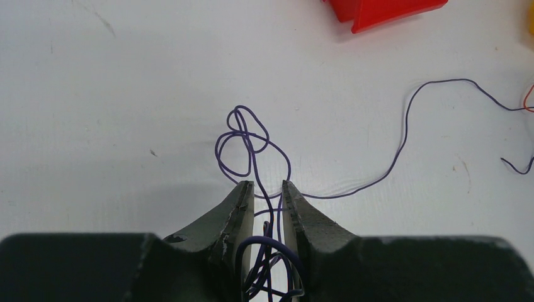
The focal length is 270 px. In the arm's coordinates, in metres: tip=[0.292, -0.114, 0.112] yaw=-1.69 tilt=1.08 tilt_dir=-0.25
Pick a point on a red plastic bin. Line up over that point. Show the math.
Red plastic bin: pixel (371, 12)
Going straight down, the gripper lands at: (244, 194)
Gap right in the picture ≈ 0.109 m
Gap up in the picture ≈ 0.166 m
Picture right, in the arm's axes = (cos(yaw), sin(yaw)) = (cos(-1.69), sin(-1.69)) = (-0.119, -0.993)
Picture up, in the arm's axes = (-sin(yaw), cos(yaw)) = (0.993, -0.119)
Move = gap right · picture right + gap up · picture up = 0.109 · (-0.119, -0.993) + 0.166 · (0.993, -0.119) = (0.152, -0.128) m
Target = tip + move = (0.292, -0.114) + (0.152, -0.128) = (0.444, -0.242) m
Distance to move = √(0.152² + (-0.128)²) = 0.199 m
Lined up before moving (within 0.02 m)? 0.199 ≥ 0.02, so no
